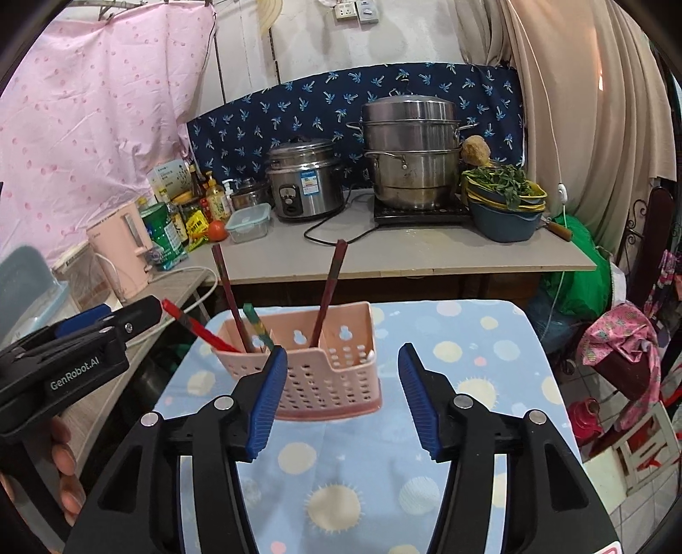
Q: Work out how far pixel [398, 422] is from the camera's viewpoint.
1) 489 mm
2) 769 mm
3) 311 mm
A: 3) 311 mm
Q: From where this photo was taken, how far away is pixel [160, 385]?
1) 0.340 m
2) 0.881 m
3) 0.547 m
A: 3) 0.547 m
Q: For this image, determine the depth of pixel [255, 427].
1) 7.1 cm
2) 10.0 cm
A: 1) 7.1 cm
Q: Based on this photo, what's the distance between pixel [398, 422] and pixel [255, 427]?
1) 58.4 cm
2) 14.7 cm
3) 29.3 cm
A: 3) 29.3 cm
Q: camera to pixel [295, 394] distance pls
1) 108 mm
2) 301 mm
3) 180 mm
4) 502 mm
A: 2) 301 mm
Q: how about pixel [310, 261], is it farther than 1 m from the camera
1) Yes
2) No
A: 2) No
